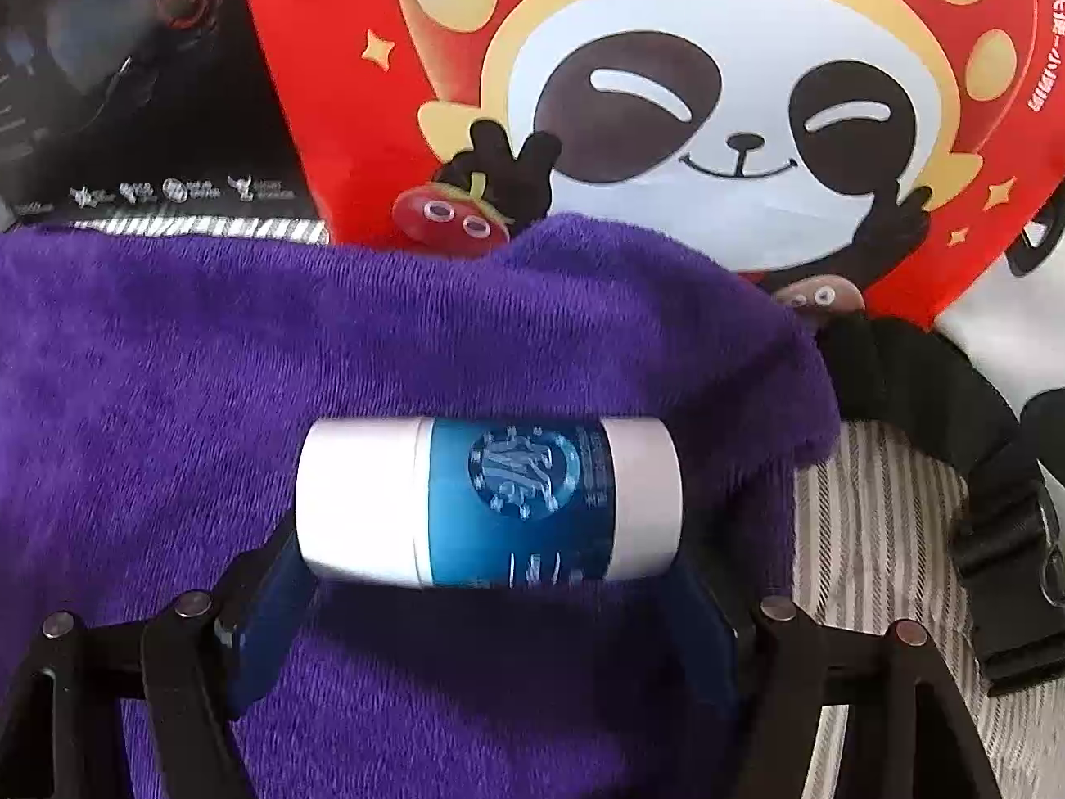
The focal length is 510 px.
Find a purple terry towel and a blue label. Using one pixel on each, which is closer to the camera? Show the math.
Purple terry towel: pixel (109, 404), depth ≈ 13.6 cm
Blue label: pixel (523, 497), depth ≈ 9.2 cm
Comparison: 9.2 < 13.6
Closer: blue label
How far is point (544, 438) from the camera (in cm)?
9.8
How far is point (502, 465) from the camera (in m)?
0.094
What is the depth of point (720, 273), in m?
0.103
